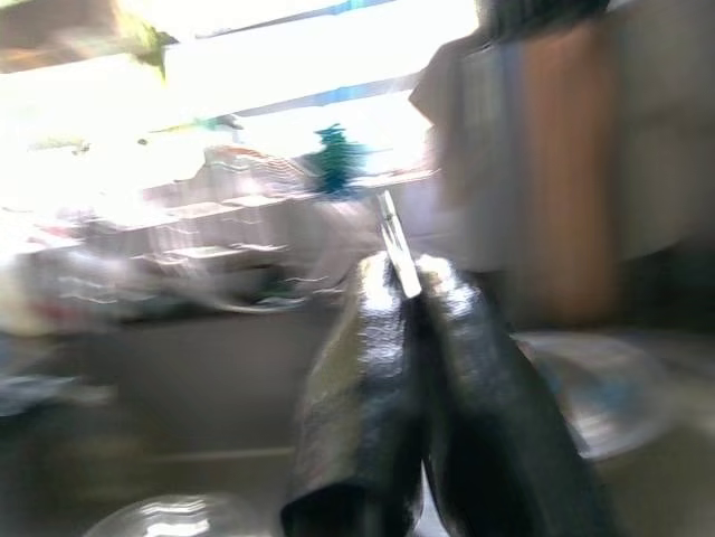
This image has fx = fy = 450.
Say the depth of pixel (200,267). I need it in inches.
About 24.6 in.
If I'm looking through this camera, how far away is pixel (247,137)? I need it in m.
0.618 m from the camera.
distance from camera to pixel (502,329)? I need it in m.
The depth is 0.068 m.
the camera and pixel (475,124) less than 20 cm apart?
No
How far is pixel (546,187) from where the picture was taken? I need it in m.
0.333 m or so.
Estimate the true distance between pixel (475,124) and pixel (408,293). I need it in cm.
roughly 37.5 cm
